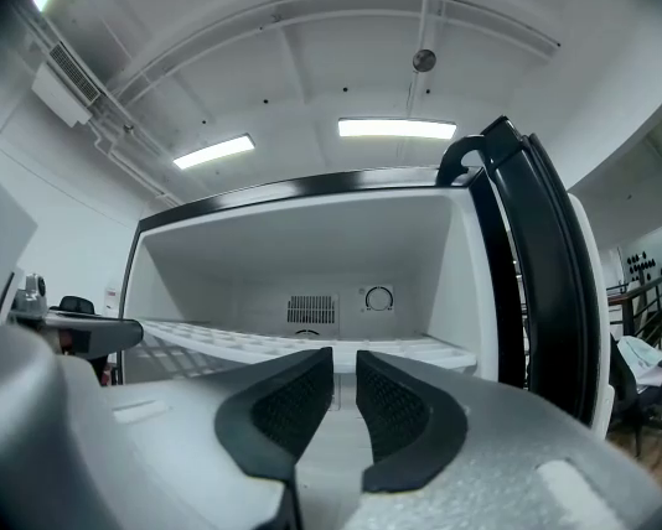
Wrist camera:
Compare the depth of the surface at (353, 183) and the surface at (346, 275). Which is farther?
The more distant is the surface at (346, 275).
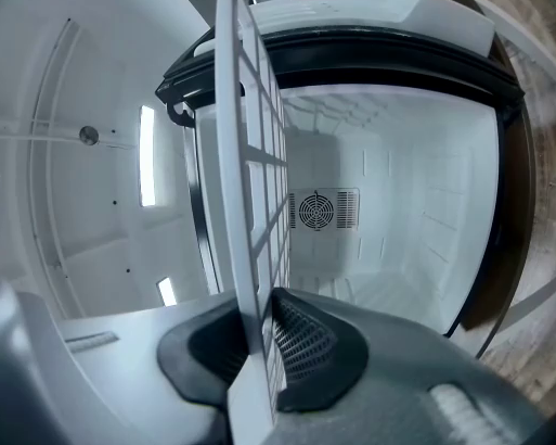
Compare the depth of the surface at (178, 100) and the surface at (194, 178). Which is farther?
The more distant is the surface at (194, 178).
